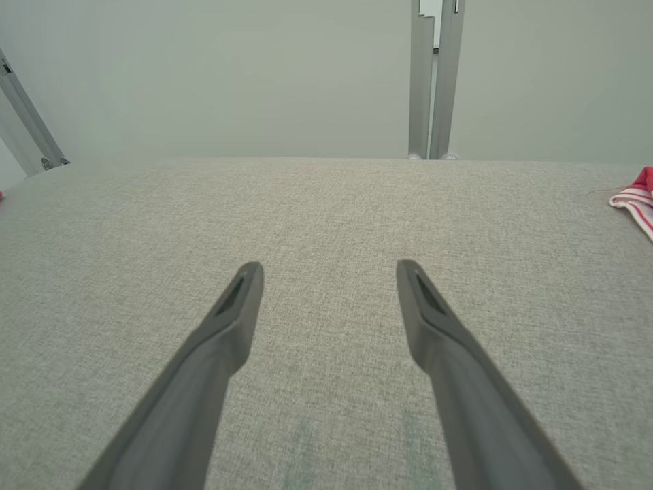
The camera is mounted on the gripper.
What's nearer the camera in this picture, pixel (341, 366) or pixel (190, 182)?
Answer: pixel (341, 366)
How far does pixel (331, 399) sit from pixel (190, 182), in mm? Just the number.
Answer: 299
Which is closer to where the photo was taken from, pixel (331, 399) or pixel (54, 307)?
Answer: pixel (331, 399)
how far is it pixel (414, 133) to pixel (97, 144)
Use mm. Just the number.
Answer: 798
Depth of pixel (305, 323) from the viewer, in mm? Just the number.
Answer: 195
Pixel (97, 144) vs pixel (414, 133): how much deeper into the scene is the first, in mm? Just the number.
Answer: 226
